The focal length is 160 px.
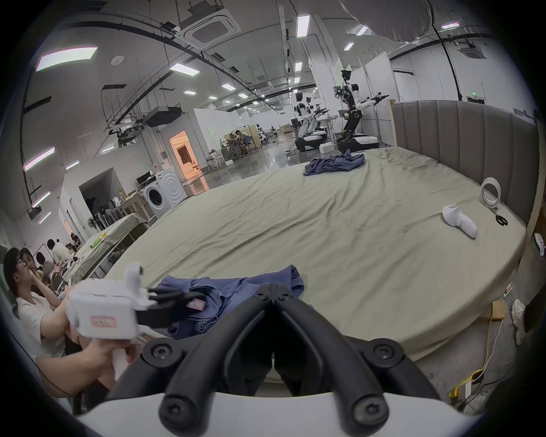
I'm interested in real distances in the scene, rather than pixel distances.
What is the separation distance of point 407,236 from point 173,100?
9082 mm

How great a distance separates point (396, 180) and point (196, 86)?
870.7 cm

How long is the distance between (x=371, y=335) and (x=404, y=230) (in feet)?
0.896

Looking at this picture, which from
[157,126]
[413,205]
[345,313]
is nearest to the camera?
[345,313]

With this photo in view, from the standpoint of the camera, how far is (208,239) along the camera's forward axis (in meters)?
0.557

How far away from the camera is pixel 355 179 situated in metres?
0.635

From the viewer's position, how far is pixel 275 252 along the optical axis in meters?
0.402

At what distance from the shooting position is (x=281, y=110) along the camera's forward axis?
6.627m

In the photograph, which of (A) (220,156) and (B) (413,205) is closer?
(B) (413,205)

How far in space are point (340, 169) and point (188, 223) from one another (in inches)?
32.85

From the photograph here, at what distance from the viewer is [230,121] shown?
694.6cm

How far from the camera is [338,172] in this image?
0.758 meters

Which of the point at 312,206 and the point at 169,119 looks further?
the point at 169,119

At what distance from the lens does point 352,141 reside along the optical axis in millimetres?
2168

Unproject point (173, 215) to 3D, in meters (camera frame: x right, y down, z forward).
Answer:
(-0.703, -0.027, 1.014)

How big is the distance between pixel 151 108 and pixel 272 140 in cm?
628.6

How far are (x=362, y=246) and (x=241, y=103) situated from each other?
869.2 cm

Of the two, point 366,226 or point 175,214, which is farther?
point 175,214

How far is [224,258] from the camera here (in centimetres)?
43.6

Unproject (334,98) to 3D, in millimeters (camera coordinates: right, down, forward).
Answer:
(2250, -4380, 4537)

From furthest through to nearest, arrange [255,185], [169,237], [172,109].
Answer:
1. [172,109]
2. [255,185]
3. [169,237]

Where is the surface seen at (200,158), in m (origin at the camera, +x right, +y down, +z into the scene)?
(-3.390, -2.835, 6.792)

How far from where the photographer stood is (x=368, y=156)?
85.2 centimetres
